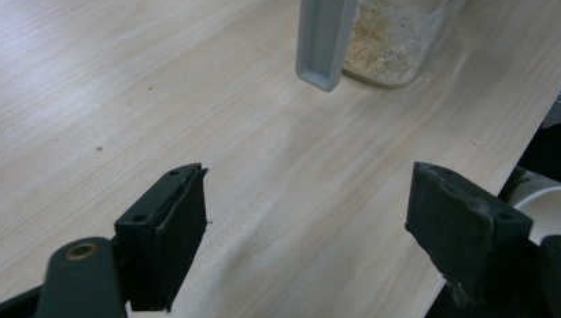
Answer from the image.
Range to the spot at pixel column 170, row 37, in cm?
Looks like 19.7 centimeters.

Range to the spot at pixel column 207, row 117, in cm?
Depth: 16.2 centimeters.

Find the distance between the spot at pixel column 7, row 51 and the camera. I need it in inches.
I'd estimate 7.4 inches.

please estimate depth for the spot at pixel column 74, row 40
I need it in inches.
Roughly 7.7 inches from the viewpoint.

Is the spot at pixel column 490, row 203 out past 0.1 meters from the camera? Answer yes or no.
no

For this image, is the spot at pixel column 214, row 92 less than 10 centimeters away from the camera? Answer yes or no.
no

